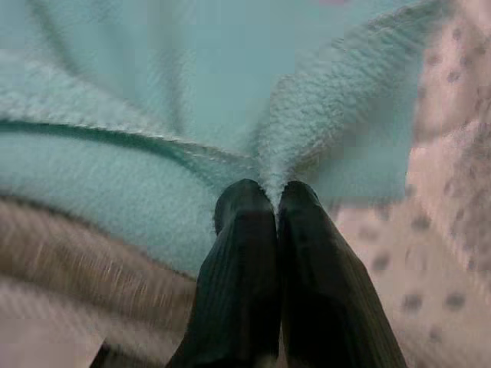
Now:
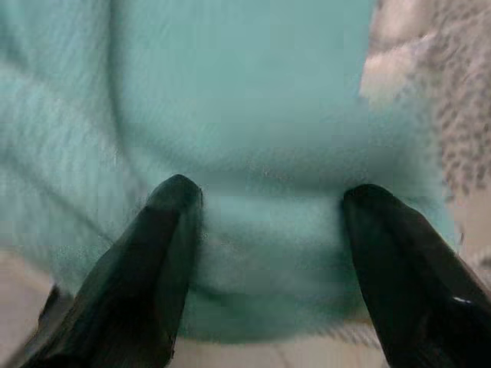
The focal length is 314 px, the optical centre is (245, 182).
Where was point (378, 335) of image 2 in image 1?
on the gripper
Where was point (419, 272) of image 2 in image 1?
on the gripper
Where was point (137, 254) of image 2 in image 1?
on the gripper
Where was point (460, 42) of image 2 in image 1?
out of view
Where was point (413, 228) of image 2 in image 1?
on the gripper
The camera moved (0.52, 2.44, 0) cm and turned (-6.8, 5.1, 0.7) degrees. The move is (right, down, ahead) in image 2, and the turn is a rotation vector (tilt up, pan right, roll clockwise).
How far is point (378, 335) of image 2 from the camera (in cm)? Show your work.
In image 1: it moves with the camera, so can't triangulate
Estimated depth ≈ 7.5 cm
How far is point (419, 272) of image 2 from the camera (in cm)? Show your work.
In image 1: it moves with the camera, so can't triangulate
Estimated depth ≈ 6.0 cm
